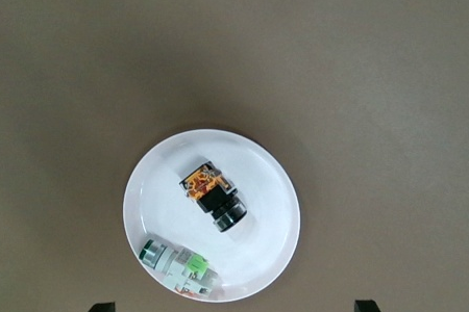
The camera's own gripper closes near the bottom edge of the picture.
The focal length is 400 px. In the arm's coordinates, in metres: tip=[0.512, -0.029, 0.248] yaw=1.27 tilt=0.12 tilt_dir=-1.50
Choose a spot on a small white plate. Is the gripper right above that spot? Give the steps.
Small white plate: pixel (264, 190)
Going straight down, the gripper lands at: (277, 181)
Offset right in the image ≈ -0.014 m
Offset up in the image ≈ -0.010 m
Image right, in the arm's axes = (cos(yaw), sin(yaw)) = (cos(1.27), sin(1.27)) = (0.296, 0.955)
Image up, in the arm's axes = (-sin(yaw), cos(yaw)) = (-0.955, 0.296)
Move = offset right × image right + offset up × image up = -0.014 × (0.296, 0.955) + (-0.010) × (-0.955, 0.296) = (0.005, -0.016) m
Goal = tip + move = (0.512, -0.029) + (0.005, -0.016) = (0.517, -0.045) m
Distance to move = √(0.005² + (-0.016)²) = 0.017 m
Lined up (within 0.02 m)? 0.017 < 0.02, so yes
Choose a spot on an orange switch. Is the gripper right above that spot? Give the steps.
Orange switch: pixel (211, 195)
Going straight down, the gripper lands at: (277, 181)
Offset right in the image ≈ -0.063 m
Offset up in the image ≈ -0.009 m
Image right, in the arm's axes = (cos(yaw), sin(yaw)) = (cos(1.27), sin(1.27)) = (0.296, 0.955)
Image up, in the arm's axes = (-sin(yaw), cos(yaw)) = (-0.955, 0.296)
Move = offset right × image right + offset up × image up = -0.063 × (0.296, 0.955) + (-0.009) × (-0.955, 0.296) = (-0.010, -0.063) m
Goal = tip + move = (0.512, -0.029) + (-0.010, -0.063) = (0.502, -0.092) m
Distance to move = √((-0.010)² + (-0.063)²) = 0.064 m
Lined up (within 0.02 m)? 0.064 ≥ 0.02, so no
